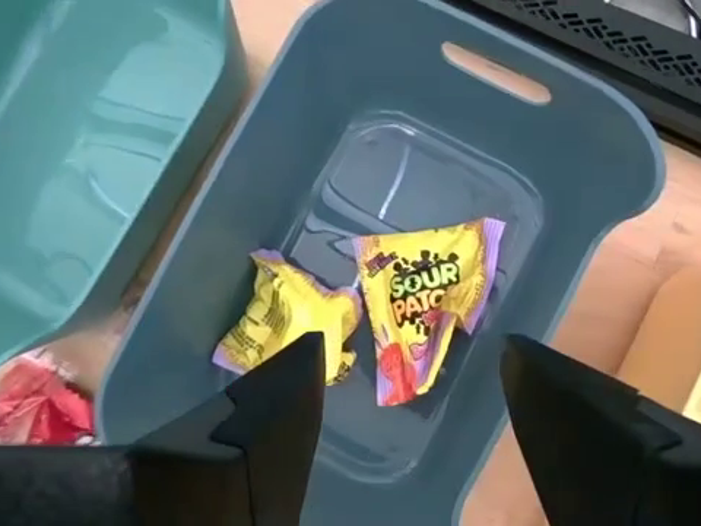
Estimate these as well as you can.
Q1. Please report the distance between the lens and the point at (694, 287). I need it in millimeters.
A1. I'd estimate 183 millimeters.

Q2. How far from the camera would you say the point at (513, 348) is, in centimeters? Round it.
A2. Approximately 10 centimeters.

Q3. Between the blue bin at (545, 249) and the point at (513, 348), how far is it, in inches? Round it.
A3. Just about 5 inches.

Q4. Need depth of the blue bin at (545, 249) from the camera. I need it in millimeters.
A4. Its depth is about 218 millimeters.

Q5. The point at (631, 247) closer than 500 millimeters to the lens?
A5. Yes.

